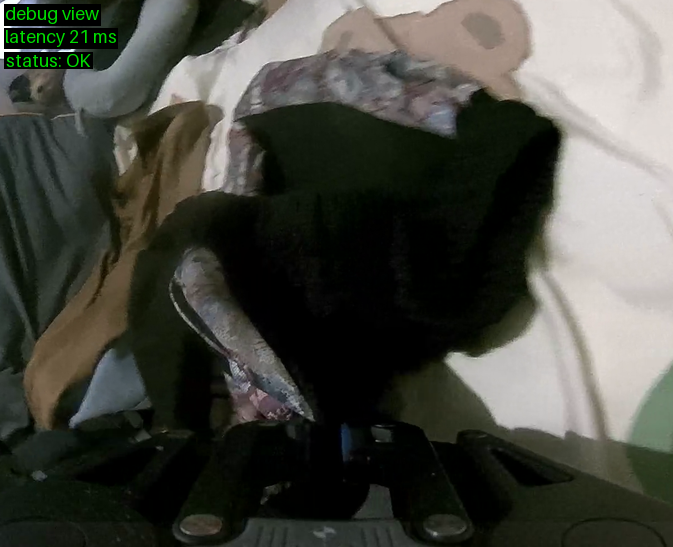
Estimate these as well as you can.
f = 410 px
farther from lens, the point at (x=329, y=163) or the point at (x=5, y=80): the point at (x=5, y=80)
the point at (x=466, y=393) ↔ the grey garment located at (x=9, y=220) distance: 77.3 cm
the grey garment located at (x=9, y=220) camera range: 57.2 cm
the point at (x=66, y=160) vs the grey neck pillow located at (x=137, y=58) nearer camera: the grey neck pillow located at (x=137, y=58)
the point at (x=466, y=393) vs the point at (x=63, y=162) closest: the point at (x=466, y=393)
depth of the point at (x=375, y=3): 28.0 cm
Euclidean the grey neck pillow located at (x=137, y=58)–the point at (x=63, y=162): 24.3 cm
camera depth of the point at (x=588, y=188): 15.5 cm
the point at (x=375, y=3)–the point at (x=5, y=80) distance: 76.8 cm
